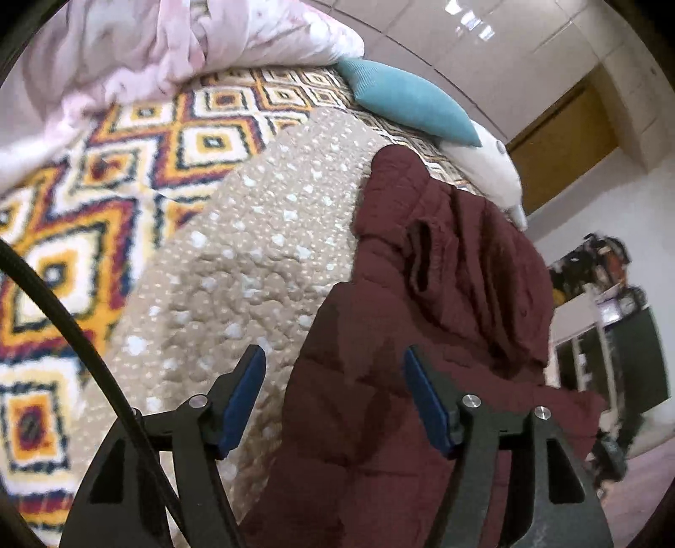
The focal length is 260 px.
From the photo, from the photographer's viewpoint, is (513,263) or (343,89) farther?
(343,89)

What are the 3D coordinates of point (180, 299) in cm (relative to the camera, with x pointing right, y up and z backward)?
(-10.9, -1.2, -15.9)

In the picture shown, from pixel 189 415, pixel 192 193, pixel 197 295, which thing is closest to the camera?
pixel 189 415

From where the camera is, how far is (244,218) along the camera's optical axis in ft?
0.716

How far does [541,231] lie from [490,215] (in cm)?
299.6

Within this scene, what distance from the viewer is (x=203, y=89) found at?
0.298 meters

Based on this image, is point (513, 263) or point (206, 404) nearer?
point (206, 404)

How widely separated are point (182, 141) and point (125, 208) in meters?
0.121

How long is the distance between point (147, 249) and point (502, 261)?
1.235 feet

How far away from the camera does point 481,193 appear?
0.756m

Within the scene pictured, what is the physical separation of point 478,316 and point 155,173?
0.395 meters

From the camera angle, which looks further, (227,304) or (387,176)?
(387,176)

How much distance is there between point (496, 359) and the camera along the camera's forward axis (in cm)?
30.5

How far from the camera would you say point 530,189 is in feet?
7.395

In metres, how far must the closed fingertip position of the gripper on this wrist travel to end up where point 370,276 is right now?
0.118

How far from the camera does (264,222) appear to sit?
0.228 m

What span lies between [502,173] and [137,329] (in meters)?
0.970

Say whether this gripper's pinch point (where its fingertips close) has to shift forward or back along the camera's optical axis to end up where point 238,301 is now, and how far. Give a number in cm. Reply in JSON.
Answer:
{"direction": "forward", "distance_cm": 5.2}

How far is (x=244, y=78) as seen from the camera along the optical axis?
0.373 m

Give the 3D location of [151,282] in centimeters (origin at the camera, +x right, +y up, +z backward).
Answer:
(-13.1, 0.0, -15.2)

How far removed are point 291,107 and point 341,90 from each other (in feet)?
1.024

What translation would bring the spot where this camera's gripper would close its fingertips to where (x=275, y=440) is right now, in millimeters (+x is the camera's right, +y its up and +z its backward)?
(-41, -74, -22)

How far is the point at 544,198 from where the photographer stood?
2271 millimetres

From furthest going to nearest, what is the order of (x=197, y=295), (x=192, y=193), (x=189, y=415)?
1. (x=192, y=193)
2. (x=197, y=295)
3. (x=189, y=415)

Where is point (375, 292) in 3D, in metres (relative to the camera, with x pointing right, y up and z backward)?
(0.034, -0.009, -0.222)

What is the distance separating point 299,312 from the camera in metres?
0.207

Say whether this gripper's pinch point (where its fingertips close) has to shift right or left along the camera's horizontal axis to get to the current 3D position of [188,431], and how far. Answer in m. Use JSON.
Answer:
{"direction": "left", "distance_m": 0.040}
